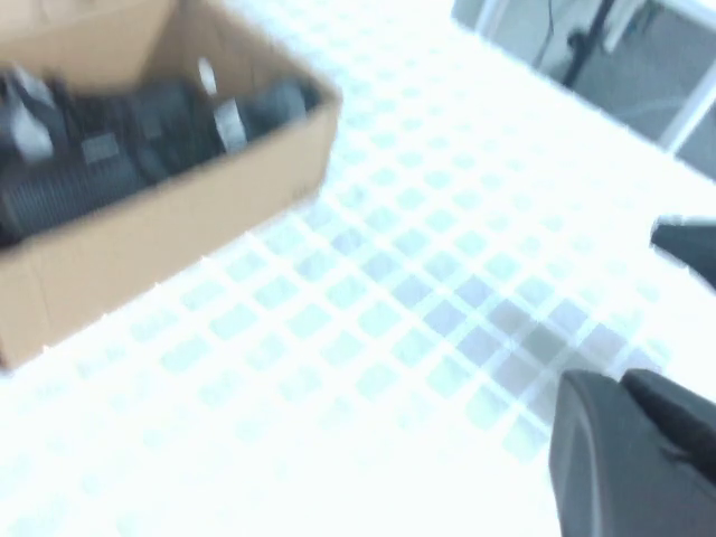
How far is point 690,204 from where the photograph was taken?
68.2 centimetres

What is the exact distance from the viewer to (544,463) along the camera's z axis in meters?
0.482

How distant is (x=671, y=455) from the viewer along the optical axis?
0.261ft

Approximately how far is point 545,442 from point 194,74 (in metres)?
0.454

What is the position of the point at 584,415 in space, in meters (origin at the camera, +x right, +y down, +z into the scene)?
(0.033, 0.020, 0.096)

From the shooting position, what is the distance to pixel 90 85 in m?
0.604

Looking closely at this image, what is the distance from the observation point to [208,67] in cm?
62.4

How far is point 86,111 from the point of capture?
532mm

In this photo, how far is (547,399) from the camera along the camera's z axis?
0.515m

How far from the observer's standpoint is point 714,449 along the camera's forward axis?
8.6 centimetres

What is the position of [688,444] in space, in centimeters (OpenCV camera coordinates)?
(4.4, 2.2, 8.9)

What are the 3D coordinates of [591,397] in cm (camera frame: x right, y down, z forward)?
(3.4, 1.7, 9.7)

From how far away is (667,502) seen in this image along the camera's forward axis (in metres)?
0.067
